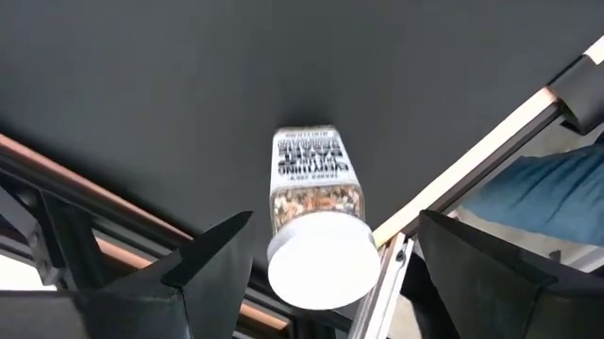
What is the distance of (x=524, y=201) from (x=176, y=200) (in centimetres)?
60.2

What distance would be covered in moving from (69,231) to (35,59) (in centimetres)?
10.4

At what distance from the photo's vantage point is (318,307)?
13.1 centimetres

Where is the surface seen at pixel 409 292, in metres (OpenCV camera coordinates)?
(0.094, 0.107, 0.273)

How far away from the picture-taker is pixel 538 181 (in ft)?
1.815

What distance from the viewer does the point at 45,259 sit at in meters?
0.179

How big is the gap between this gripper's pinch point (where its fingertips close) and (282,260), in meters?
0.025

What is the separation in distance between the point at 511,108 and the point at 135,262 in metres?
0.297

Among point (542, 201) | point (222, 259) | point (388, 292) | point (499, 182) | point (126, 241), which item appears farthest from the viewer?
point (499, 182)

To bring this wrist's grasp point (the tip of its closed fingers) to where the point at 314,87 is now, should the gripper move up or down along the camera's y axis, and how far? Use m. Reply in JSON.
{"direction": "up", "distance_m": 0.072}

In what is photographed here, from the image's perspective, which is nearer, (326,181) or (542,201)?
(326,181)

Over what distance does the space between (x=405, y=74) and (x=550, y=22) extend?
8.7cm

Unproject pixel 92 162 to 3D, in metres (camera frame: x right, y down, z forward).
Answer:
(-0.145, -0.007, 0.206)

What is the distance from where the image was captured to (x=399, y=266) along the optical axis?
0.253 meters

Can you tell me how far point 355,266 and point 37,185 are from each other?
20.7 cm

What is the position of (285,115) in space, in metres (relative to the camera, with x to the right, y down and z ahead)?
(-0.012, -0.037, 0.197)

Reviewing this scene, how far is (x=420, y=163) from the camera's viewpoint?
0.222m

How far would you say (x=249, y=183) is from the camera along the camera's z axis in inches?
8.75

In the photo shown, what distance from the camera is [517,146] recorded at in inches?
8.54

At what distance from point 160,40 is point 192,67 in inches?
0.83

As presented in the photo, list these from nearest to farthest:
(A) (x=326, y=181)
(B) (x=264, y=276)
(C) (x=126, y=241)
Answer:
(A) (x=326, y=181)
(C) (x=126, y=241)
(B) (x=264, y=276)

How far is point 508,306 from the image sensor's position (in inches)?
2.51

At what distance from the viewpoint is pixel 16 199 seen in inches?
7.29

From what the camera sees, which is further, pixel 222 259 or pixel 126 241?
pixel 126 241

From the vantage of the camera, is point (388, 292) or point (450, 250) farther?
point (388, 292)

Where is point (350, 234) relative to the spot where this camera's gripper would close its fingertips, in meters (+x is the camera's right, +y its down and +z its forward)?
(0.008, 0.004, 0.008)

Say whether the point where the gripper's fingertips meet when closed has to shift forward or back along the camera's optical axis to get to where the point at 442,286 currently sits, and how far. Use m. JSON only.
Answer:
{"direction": "back", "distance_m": 0.021}
